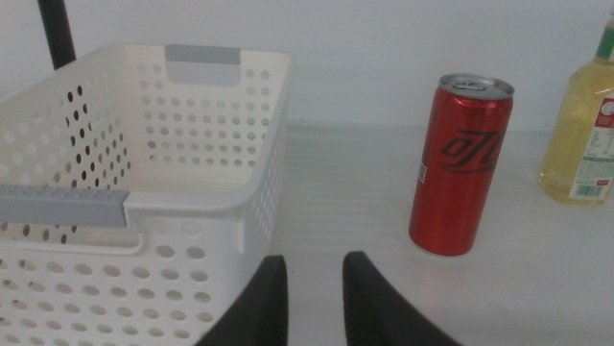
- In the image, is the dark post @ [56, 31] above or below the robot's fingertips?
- In the image, the dark post @ [56, 31] is above the robot's fingertips.
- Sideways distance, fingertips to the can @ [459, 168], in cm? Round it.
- About 11 cm right.
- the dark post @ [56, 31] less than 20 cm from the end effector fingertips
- no
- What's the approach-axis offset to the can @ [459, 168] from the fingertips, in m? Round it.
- Approx. 0.20 m.
